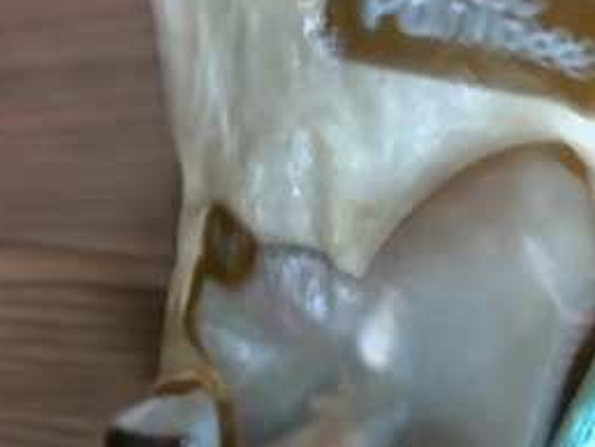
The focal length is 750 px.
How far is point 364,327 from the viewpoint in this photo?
8.02 inches

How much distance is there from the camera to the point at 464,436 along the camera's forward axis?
20.1 centimetres

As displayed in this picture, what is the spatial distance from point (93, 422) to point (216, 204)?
3.05 inches

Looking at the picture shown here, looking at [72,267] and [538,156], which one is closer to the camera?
[538,156]

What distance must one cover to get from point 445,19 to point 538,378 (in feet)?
0.331

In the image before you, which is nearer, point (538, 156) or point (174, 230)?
point (538, 156)

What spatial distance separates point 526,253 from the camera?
199mm

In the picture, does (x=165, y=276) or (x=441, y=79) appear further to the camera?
(x=165, y=276)

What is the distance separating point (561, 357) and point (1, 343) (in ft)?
0.527

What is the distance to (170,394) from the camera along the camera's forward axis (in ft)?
0.694

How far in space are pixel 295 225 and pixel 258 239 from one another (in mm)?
11

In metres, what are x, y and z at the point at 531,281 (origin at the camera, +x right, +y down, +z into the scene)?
(0.064, 0.016, 0.200)

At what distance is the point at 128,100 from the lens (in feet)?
0.711

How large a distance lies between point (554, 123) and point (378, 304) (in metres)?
0.068

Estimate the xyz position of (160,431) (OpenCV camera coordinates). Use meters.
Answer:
(-0.035, 0.055, 0.202)

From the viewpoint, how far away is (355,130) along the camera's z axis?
20.3 cm

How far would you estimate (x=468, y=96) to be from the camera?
0.199 meters

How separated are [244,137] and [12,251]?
0.075 metres

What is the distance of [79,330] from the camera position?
226 millimetres

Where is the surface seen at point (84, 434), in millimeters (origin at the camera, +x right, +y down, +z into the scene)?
(-62, 63, 231)

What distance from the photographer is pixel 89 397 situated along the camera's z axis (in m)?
0.229
